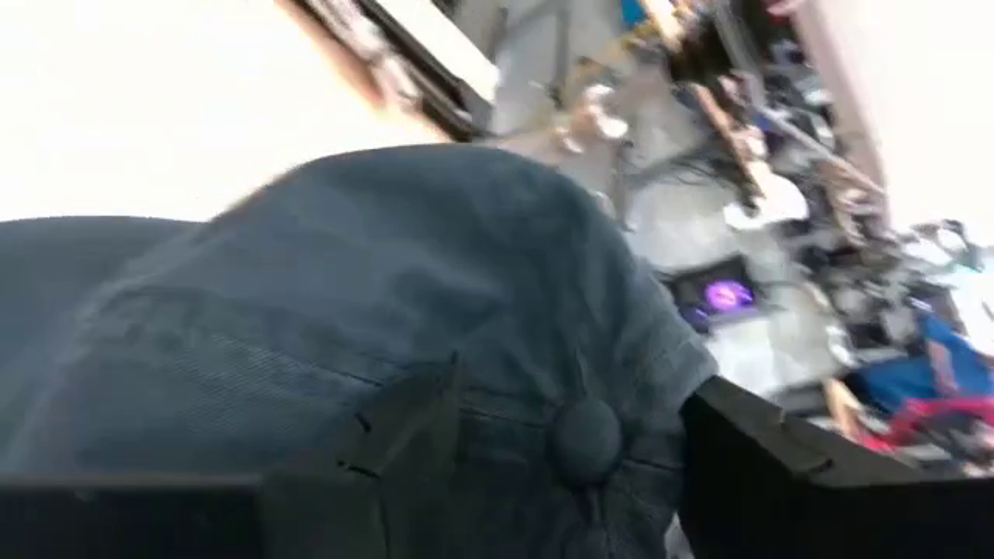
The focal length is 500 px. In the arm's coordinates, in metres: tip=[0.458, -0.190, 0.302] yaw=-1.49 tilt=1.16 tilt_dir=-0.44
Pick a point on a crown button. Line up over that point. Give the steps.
Crown button: pixel (587, 435)
Where the gripper would land: (548, 367)
Error right in the picture ≈ -0.011 m, after correcting for the viewing angle (in raw pixels, the point is right of the landing spot)
Error up in the picture ≈ -0.019 m
Picture right, in the arm's axes = (cos(yaw), sin(yaw)) = (cos(-1.49), sin(-1.49)) = (0.081, -0.997)
Picture up, in the arm's axes = (-sin(yaw), cos(yaw)) = (0.997, 0.081)
Move = error right × picture right + error up × picture up = -0.011 × (0.081, -0.997) + (-0.019) × (0.997, 0.081) = (-0.020, 0.009) m
New position = tip + move = (0.458, -0.190) + (-0.020, 0.009) = (0.438, -0.181) m
Length of the move = √((-0.020)² + 0.009²) = 0.022 m
Lined up to begin with (within 0.02 m)? 0.022 ≥ 0.02, so no
